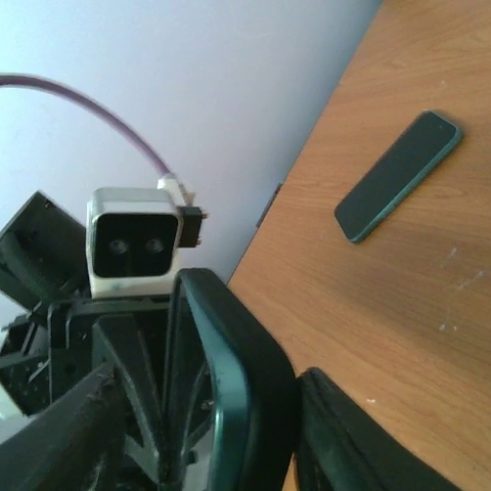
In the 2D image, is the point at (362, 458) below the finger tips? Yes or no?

yes

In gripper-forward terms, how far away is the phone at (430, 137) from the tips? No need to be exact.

0.32 metres

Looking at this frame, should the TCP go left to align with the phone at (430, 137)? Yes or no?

no

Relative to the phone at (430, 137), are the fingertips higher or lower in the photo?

lower

